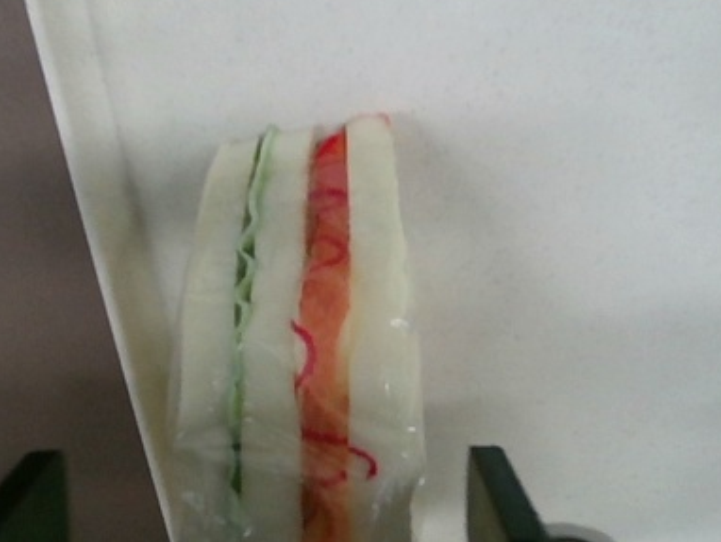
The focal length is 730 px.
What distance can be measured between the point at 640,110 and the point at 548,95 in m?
0.02

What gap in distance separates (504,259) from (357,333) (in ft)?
0.23

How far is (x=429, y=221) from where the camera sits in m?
0.20

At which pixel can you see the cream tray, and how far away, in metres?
(657, 44), 0.182 metres

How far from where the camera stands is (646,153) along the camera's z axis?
0.623 ft

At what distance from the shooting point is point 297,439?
0.14 meters

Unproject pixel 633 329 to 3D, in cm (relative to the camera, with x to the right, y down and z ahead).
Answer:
(7.6, 1.6, 20.4)

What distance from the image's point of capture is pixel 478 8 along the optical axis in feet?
0.60

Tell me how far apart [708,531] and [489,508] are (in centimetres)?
12.8

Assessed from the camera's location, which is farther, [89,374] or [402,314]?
[89,374]

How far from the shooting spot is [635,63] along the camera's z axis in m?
0.18

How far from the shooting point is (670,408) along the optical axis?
0.21 metres

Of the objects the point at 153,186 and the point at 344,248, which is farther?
the point at 153,186

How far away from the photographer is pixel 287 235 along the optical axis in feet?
0.52

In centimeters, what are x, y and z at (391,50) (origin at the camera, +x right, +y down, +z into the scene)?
(0.8, -5.7, 18.7)

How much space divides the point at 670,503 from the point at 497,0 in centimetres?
15.3

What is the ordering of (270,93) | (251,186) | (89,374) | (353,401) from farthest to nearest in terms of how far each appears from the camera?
1. (89,374)
2. (270,93)
3. (251,186)
4. (353,401)

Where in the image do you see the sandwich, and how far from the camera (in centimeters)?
(308,327), 14.8 centimeters

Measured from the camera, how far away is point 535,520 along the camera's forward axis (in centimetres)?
12.3
